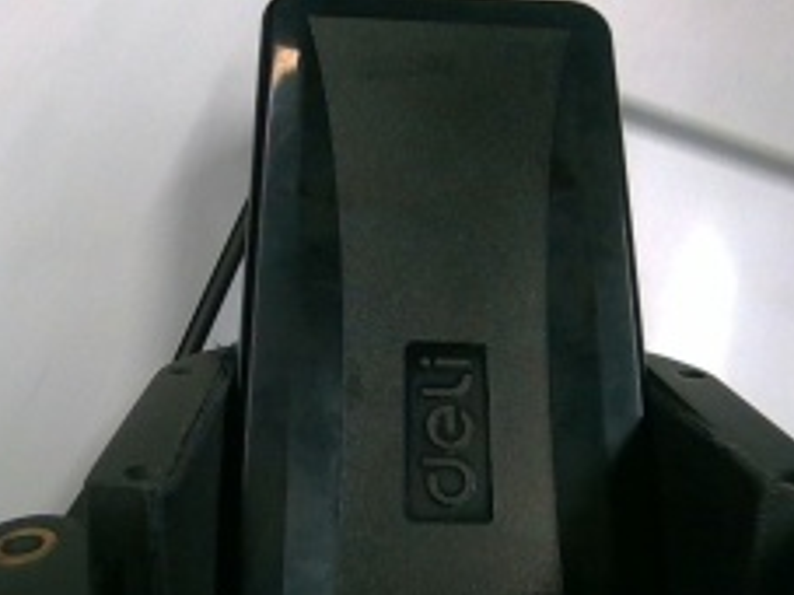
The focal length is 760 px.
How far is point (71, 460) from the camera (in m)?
0.122
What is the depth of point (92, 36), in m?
0.144
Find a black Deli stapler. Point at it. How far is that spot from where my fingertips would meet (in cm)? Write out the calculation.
Where the fingertips would meet: at (425, 411), depth ≈ 11.4 cm
Black Deli stapler: at (442, 397), depth ≈ 8.2 cm
Ahead = object depth − fingertip depth = 8.2 − 11.4 = -3.2 cm
Right of the fingertips ≈ -0.1 cm
Down from the fingertips ≈ -0.4 cm
Straight-line distance = √(ahead² + right² + down²) = √((-3.2)² + (-0.1)² + (-0.4)²) = 3.2 cm
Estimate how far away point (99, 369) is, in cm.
12.7
